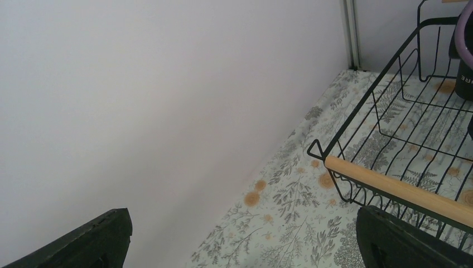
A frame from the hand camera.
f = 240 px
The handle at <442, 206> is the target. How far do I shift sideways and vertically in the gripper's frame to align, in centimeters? Right 20.7 cm, down 10.0 cm.
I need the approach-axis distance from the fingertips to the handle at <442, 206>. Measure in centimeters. 12.2 cm.
